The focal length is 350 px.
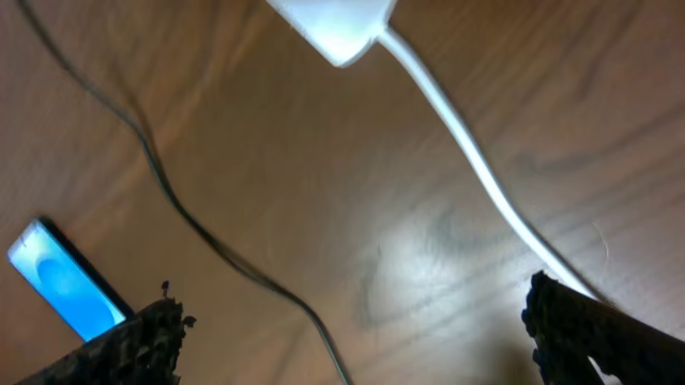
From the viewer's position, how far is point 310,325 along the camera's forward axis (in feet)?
0.996

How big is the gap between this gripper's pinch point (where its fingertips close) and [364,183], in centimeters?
16.5

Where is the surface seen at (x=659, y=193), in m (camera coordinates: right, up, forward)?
(0.200, -0.001, 0.214)

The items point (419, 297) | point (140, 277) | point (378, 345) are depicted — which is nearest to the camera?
point (419, 297)

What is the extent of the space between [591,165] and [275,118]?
0.212 metres

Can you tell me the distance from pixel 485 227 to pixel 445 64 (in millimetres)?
114

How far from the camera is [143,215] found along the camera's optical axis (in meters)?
0.306

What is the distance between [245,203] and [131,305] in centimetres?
18.0

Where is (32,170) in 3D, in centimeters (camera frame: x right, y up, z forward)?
(-28.5, 1.9, 31.9)

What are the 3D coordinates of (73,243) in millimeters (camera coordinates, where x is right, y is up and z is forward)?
(-260, -51, 335)

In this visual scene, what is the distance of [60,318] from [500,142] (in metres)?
0.466

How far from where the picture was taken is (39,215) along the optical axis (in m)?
0.334

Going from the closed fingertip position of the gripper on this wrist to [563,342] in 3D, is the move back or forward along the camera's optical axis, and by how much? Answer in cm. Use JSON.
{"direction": "back", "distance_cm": 1.7}

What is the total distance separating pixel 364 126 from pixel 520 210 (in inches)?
4.76

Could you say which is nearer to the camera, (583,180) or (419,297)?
(583,180)

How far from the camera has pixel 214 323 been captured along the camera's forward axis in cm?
32.7

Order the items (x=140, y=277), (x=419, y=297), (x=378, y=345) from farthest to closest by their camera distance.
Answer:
(x=140, y=277) → (x=378, y=345) → (x=419, y=297)

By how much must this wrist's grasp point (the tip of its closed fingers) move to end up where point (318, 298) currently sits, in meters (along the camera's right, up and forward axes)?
(-0.017, -0.056, 0.198)

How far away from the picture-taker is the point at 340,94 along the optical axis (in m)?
0.238

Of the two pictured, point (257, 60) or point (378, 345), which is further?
point (378, 345)

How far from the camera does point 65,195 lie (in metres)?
0.319

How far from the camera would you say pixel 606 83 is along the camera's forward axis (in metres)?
0.203

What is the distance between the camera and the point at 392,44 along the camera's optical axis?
21.9 centimetres

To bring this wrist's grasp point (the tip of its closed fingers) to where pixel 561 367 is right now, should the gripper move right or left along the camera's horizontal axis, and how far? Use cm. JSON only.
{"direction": "right", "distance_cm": 5.3}

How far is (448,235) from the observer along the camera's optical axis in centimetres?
25.2

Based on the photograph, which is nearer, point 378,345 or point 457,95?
point 457,95
